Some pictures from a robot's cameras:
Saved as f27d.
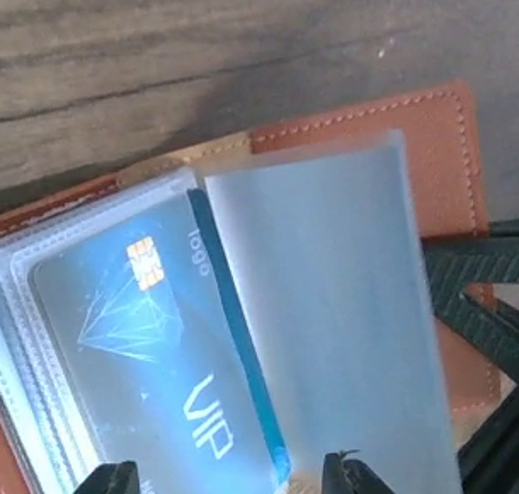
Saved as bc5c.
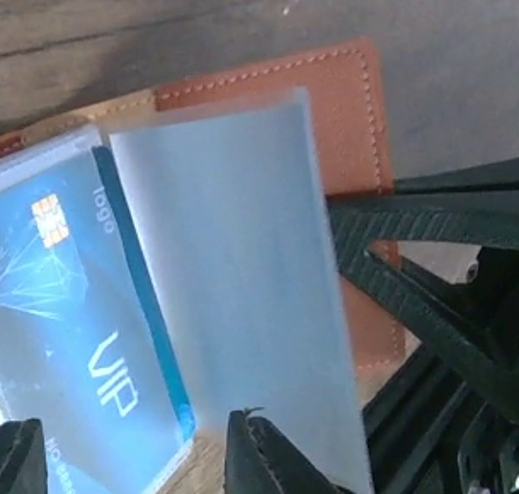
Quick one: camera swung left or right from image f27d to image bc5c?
right

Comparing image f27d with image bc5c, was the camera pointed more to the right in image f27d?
no

